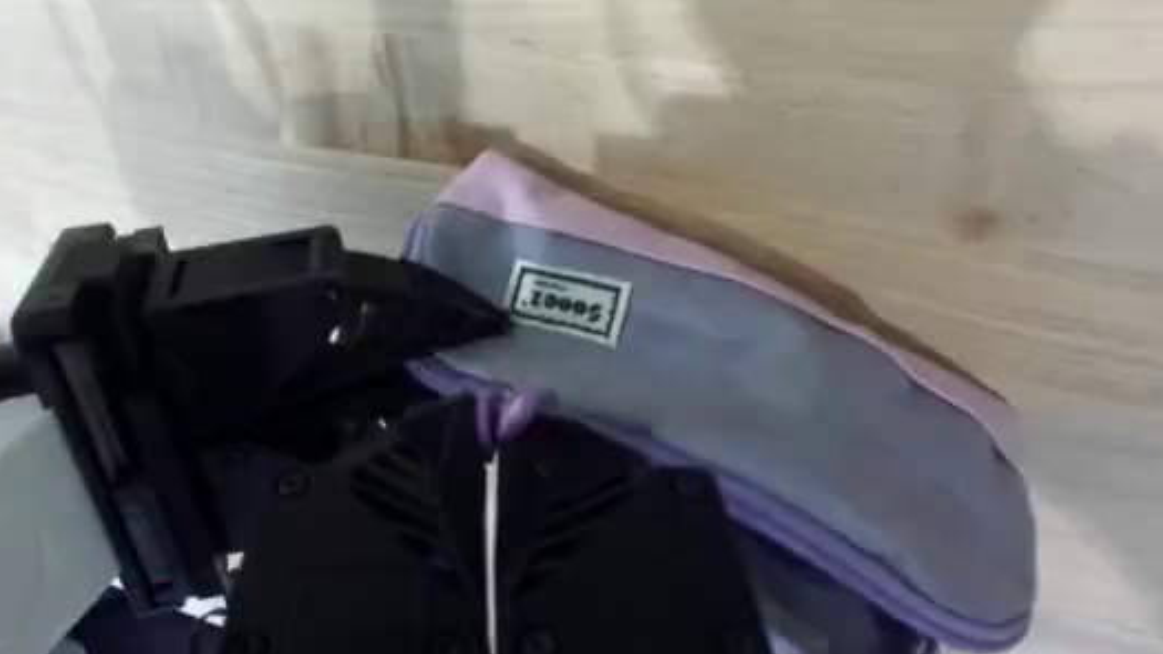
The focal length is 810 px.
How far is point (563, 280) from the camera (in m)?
0.256
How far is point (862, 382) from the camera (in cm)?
23.3
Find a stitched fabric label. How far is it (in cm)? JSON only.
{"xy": [559, 300], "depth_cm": 25.5}
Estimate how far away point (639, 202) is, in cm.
28.9
